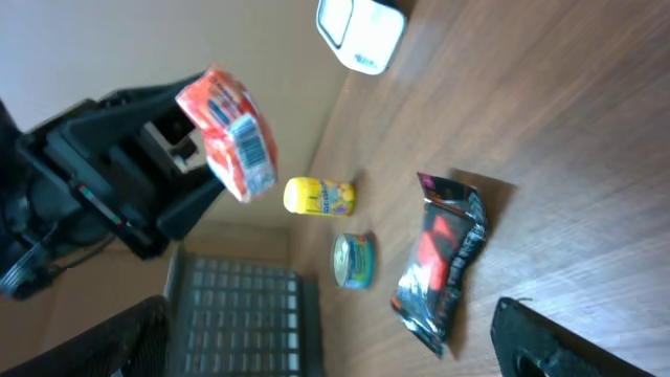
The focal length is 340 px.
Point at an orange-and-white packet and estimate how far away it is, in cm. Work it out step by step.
Pixel: (227, 132)
Opposite edges: (198, 79), (265, 190)
Span in the image = sqrt((265 - 198)^2 + (190 - 79)^2) = 130 px
Real span ≈ 6.5 cm
Depth = focal length * real span / span in the image = 340 * 6.5 / 130 = 17.0 cm
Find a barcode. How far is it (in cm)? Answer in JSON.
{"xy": [254, 146], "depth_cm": 17.6}
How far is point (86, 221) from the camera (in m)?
0.206
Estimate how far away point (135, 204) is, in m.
0.202
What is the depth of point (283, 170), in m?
0.903
